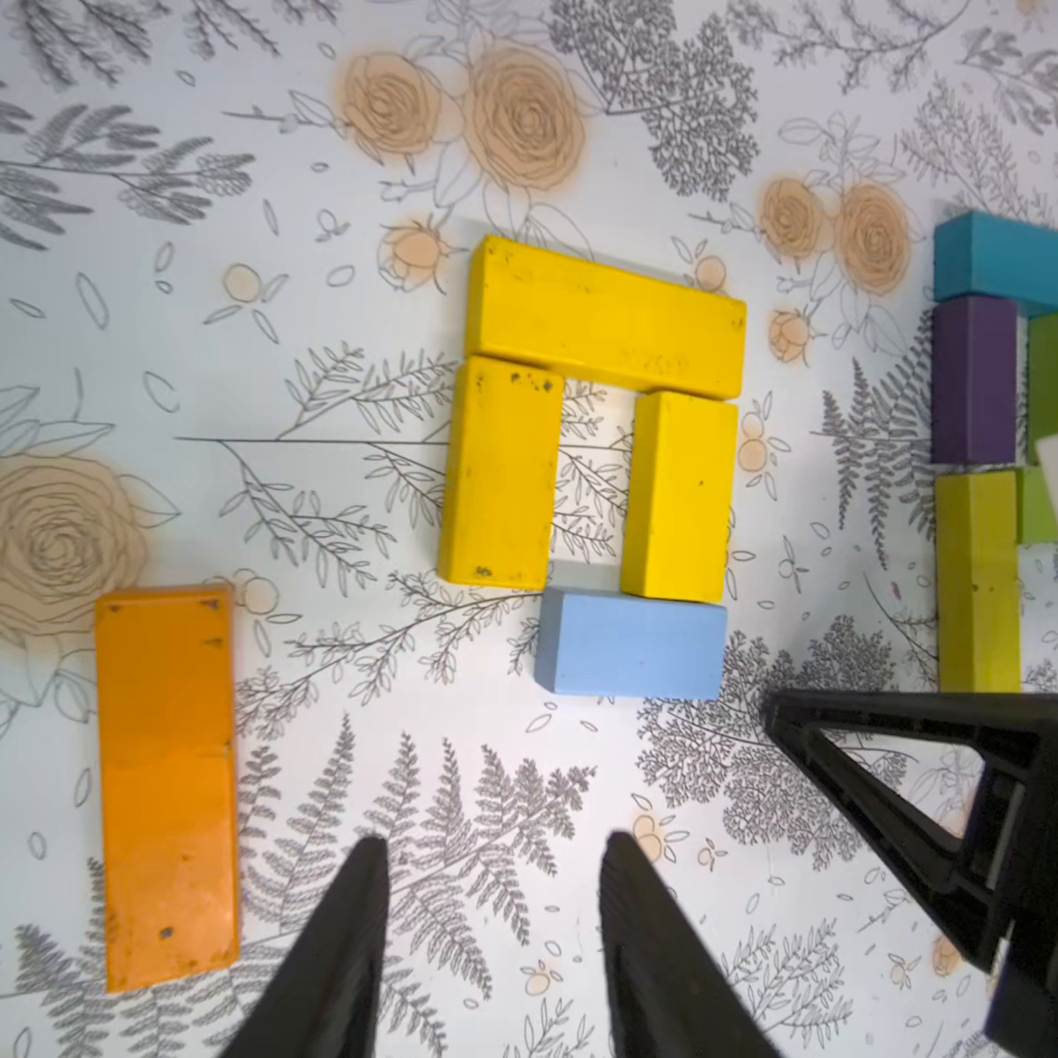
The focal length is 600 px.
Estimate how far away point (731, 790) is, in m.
0.213
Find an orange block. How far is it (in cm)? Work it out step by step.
Pixel: (162, 629)
Endpoints: (162, 589), (176, 979)
Apparent span = √((176 − 162)² + (979 − 589)²) = 390 px
Actual span ≈ 8.8 cm
Distance from the camera = focal length × actual span / apparent span = 600 × 8.8 / 390 = 13.5 cm
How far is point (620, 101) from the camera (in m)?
0.193
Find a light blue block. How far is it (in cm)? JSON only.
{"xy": [614, 644], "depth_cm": 17.9}
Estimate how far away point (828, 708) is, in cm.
19.7
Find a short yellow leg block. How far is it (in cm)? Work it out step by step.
Pixel: (503, 443)
Endpoints: (447, 468), (555, 477)
Apparent span = √((555 − 447)² + (477 − 468)²) = 108 px
Actual span ≈ 3.1 cm
Distance from the camera = focal length × actual span / apparent span = 600 × 3.1 / 108 = 17.2 cm
